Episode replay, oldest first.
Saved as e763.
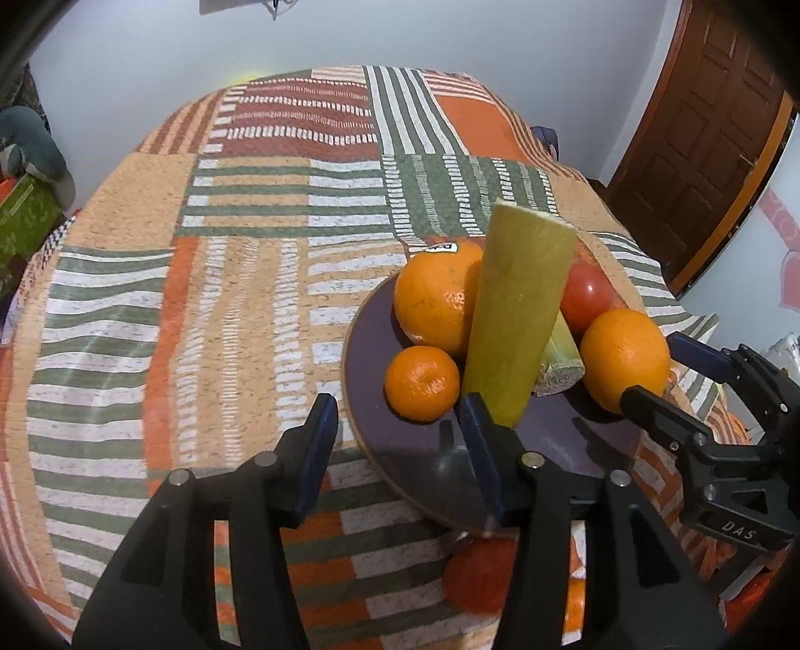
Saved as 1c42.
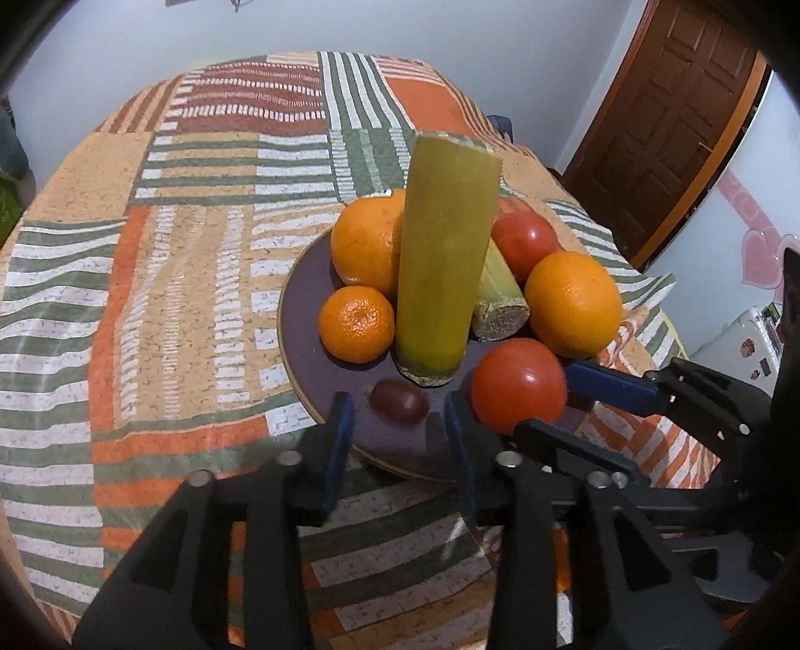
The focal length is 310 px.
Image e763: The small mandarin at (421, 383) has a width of 36 millimetres.
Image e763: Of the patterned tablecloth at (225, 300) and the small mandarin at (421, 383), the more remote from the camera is the patterned tablecloth.
